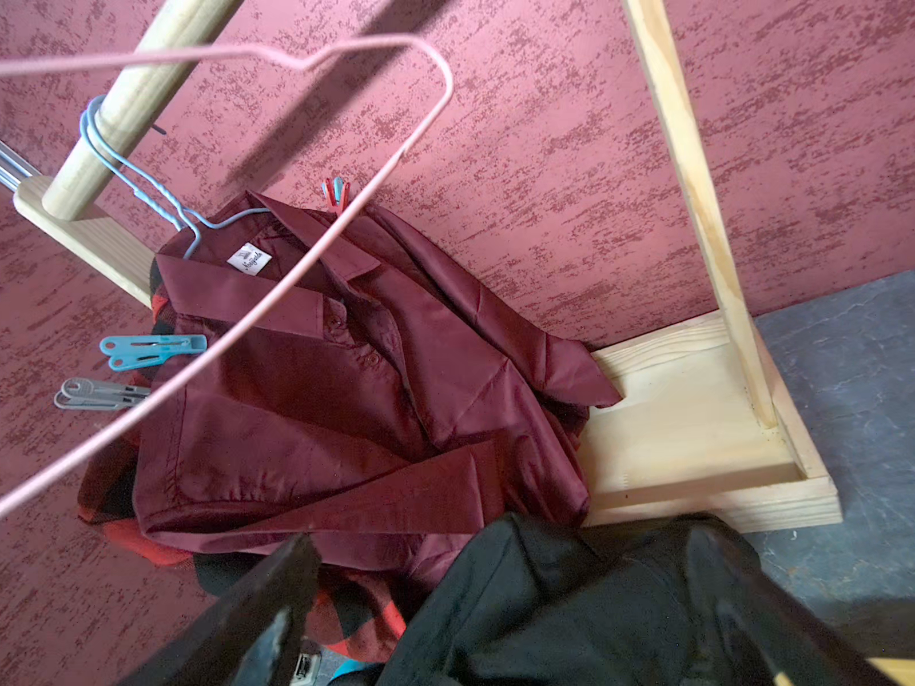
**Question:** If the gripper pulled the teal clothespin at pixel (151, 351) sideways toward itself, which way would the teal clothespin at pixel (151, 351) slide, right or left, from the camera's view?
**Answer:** right

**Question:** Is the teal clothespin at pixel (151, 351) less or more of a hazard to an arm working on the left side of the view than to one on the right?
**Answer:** more

